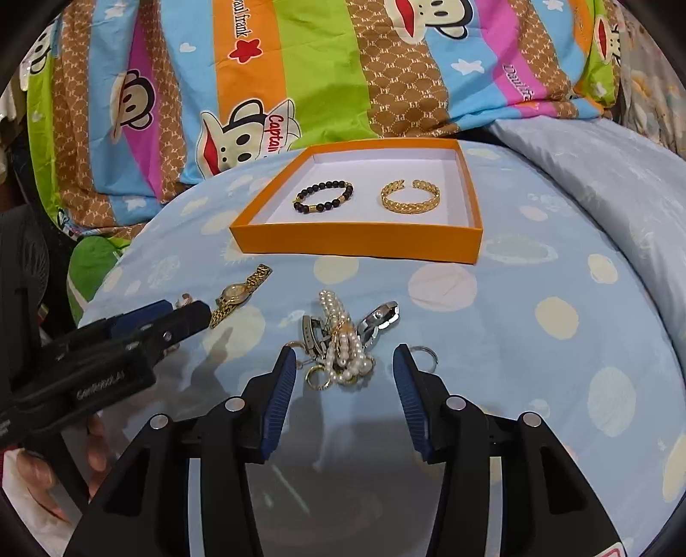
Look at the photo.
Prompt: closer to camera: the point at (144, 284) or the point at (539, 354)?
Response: The point at (539, 354).

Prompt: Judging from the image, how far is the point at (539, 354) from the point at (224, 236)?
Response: 30.4 cm.

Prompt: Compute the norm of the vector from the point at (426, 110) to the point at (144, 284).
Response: 48.6 cm.

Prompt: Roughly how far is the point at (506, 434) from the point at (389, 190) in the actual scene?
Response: 24.9 cm.

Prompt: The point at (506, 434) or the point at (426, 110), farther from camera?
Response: The point at (426, 110).

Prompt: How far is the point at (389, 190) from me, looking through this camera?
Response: 26.2 cm.

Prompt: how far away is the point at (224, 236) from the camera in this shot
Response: 27.0 cm.

